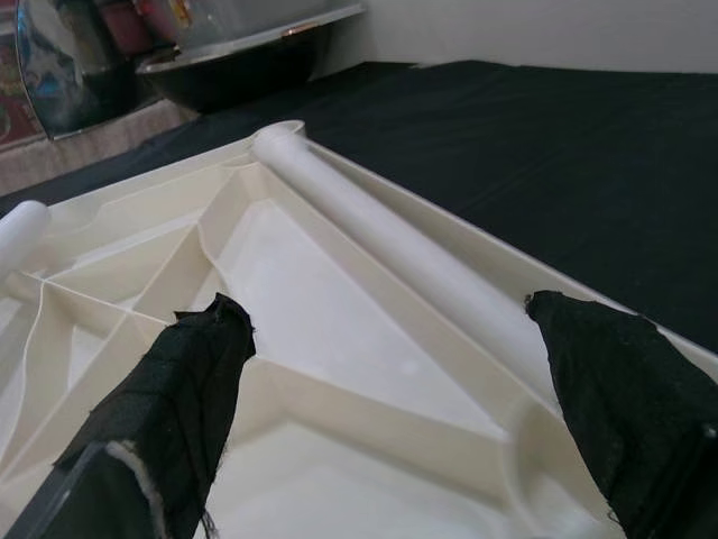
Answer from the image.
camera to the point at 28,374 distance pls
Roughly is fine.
around 20 cm
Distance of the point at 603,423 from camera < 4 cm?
no
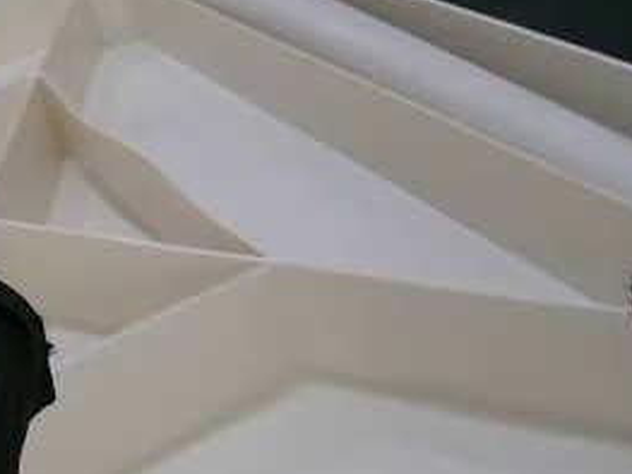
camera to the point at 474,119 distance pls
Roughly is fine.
around 26 cm
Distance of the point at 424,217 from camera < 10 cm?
no
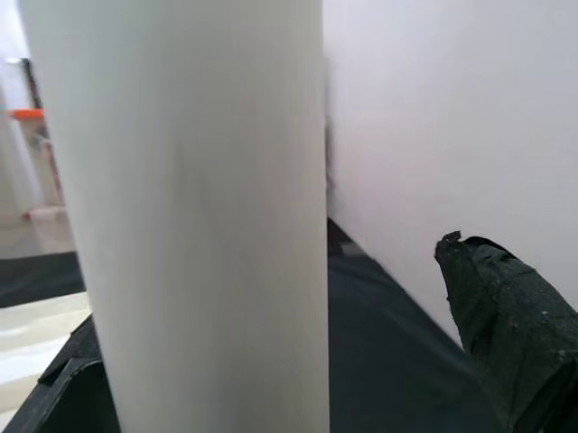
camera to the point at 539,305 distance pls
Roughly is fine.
around 7 cm
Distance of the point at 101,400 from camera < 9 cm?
yes
